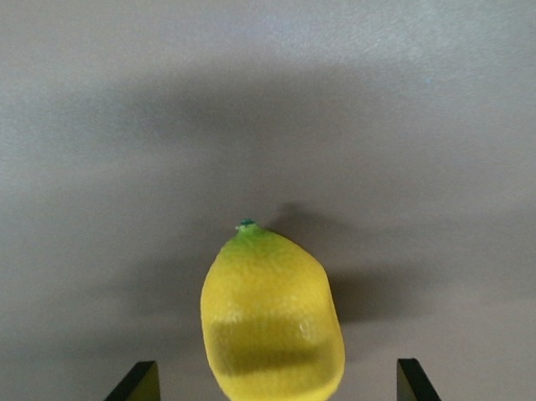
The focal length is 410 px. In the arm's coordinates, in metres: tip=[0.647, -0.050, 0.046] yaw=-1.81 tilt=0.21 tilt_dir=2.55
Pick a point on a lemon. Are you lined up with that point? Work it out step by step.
Lemon: pixel (274, 344)
Spot straight below the gripper: (280, 359)
Offset right in the picture ≈ -0.002 m
Offset up in the picture ≈ 0.007 m
Picture right, in the arm's axes = (cos(yaw), sin(yaw)) = (cos(-1.81), sin(-1.81)) = (-0.237, -0.972)
Picture up, in the arm's axes = (-sin(yaw), cos(yaw)) = (0.972, -0.237)
Move = offset right · picture right + offset up · picture up = -0.002 · (-0.237, -0.972) + 0.007 · (0.972, -0.237) = (0.007, 0.000) m
Target = tip + move = (0.647, -0.050) + (0.007, 0.000) = (0.654, -0.050) m
Distance to move = √(0.007² + 0.000²) = 0.007 m
Lined up (within 0.02 m)? 0.007 < 0.02, so yes
